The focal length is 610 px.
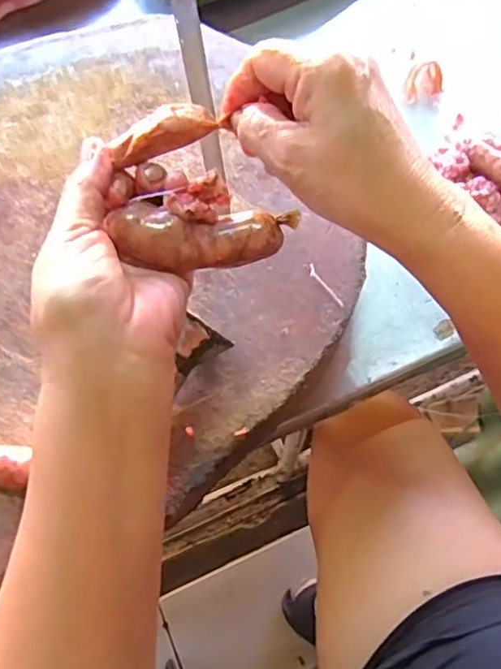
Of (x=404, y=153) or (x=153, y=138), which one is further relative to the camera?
(x=153, y=138)

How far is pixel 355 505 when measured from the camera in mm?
539

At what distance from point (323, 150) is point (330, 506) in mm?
371

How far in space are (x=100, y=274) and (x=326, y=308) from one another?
7.17 inches

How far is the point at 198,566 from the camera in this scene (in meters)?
1.083

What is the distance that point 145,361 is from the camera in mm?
283

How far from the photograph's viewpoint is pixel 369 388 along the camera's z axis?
501 millimetres

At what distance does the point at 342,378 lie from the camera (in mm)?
502

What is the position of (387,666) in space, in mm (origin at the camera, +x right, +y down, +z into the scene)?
(103, 246, 463)

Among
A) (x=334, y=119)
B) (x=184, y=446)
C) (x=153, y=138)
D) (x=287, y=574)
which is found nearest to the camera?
(x=334, y=119)

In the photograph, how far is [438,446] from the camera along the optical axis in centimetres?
56.0

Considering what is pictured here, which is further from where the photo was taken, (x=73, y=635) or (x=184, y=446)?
(x=184, y=446)

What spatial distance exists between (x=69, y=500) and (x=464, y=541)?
35.4 cm

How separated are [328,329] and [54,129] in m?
0.261

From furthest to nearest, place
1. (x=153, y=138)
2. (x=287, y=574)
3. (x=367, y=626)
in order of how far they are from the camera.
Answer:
(x=287, y=574)
(x=367, y=626)
(x=153, y=138)

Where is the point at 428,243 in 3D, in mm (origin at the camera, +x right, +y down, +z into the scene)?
(84, -43, 281)

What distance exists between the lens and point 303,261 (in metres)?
0.427

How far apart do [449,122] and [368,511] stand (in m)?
0.370

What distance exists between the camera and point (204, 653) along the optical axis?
101.1cm

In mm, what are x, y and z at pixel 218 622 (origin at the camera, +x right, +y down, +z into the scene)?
(-50, 469, 1025)

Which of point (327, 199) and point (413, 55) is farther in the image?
point (413, 55)

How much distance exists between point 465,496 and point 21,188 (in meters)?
0.442

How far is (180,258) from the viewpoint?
1.031 feet
